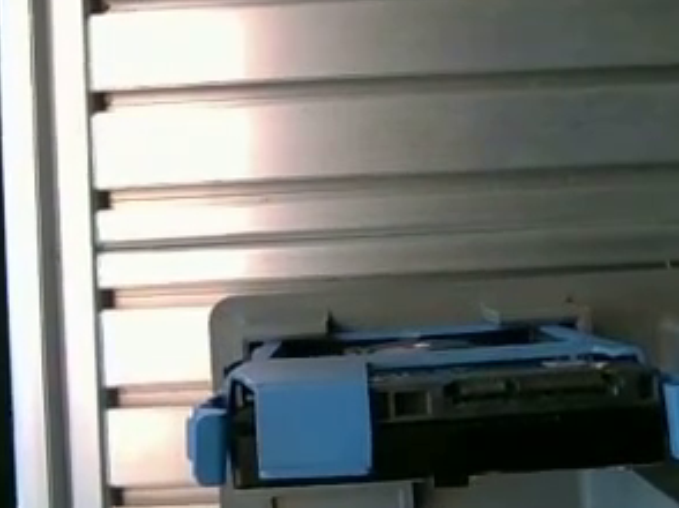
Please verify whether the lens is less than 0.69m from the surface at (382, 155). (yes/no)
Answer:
Yes
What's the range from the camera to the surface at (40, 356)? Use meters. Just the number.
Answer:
0.37
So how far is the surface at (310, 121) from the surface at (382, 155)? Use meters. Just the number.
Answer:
0.03
